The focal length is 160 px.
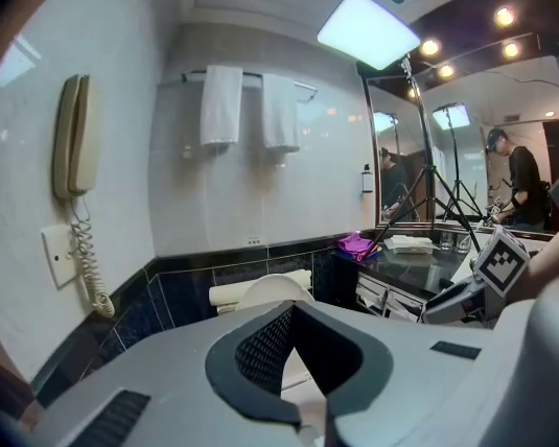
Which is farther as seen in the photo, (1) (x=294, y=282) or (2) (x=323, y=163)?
(2) (x=323, y=163)

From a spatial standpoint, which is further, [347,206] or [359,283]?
[347,206]

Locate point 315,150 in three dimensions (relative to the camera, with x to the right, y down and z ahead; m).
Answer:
(0.169, -0.354, 0.713)

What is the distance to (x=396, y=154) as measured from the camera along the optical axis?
91.3 centimetres

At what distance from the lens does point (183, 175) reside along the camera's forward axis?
1.779ft

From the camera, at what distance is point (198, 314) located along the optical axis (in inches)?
23.94

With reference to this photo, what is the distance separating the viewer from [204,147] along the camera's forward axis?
55.4cm

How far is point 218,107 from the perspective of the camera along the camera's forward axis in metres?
0.470

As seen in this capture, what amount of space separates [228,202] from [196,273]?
31.6 centimetres

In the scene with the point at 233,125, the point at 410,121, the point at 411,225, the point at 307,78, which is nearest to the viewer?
the point at 233,125

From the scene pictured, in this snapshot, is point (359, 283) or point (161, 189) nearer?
point (161, 189)

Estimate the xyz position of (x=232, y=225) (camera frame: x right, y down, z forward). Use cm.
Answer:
(-18.9, 0.6, 62.5)

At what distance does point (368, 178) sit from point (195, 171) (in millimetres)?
834

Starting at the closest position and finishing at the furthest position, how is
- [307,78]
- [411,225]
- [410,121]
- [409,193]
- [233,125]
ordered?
[233,125] → [409,193] → [307,78] → [411,225] → [410,121]

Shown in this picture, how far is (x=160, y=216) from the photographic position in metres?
0.530

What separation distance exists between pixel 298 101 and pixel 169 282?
100.2 centimetres

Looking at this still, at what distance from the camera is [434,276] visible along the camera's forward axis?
408 millimetres

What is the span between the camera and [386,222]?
0.879m

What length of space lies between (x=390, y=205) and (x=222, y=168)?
40.15 inches

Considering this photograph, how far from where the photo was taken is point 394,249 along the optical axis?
0.690 meters

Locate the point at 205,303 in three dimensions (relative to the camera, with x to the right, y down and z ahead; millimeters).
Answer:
(-324, 345, 615)

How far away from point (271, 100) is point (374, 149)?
70.3cm

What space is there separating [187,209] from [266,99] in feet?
1.742
